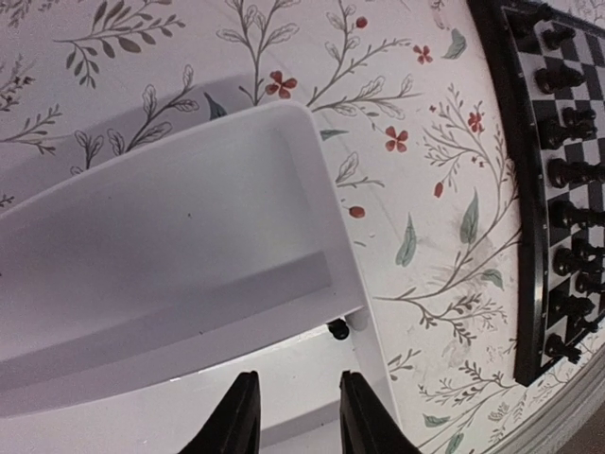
How far off is the white tray seen at (190,237) from whoever took this picture, in millimeters? No need to be exact. Don't use digits.

one hundred thirty-three millimetres

Camera distance of point (150,118), in millimeters? No need to be exact. Don't use digits.

one hundred twenty-six millimetres

Distance from the white tray seen at (190,237) to point (155,137), in millimeters? No need to be exact. Don't use digits.

forty-six millimetres

depth from camera for point (514,61)
(in millimeters) No need to be exact. Don't use digits.

one hundred forty-nine millimetres

